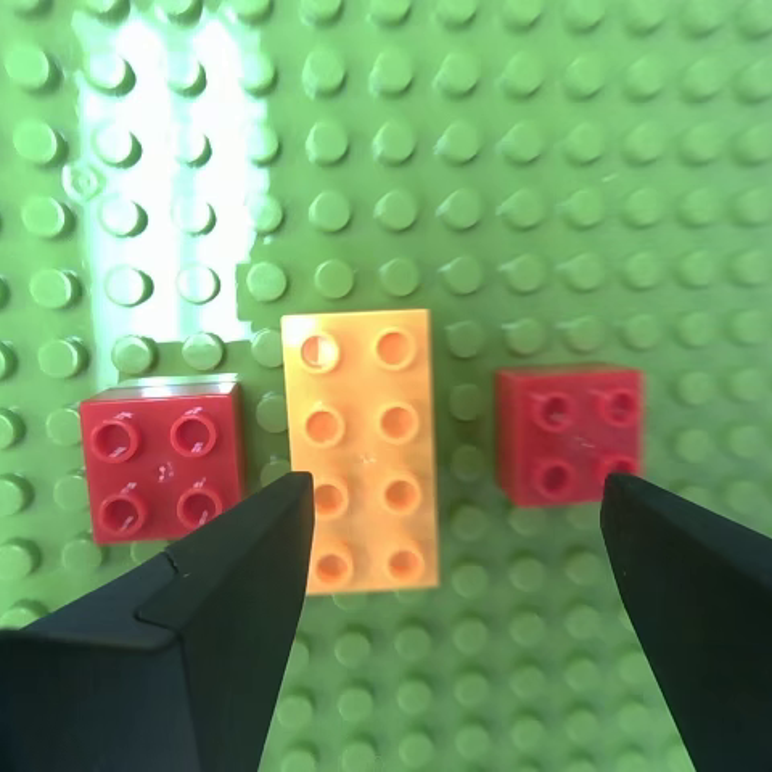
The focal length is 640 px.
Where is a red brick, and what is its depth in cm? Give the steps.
Location: (161, 460)
Opposite edges: (86, 466), (243, 450)
Apparent size = √((243 - 86)² + (466 - 450)²) = 158 px
Physical size ≈ 3.4 cm
Depth = focal length · physical size / apparent size = 640 · 3.4 / 158 = 13.8 cm
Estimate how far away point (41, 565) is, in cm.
16.1
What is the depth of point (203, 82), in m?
0.15
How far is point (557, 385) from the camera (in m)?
0.15
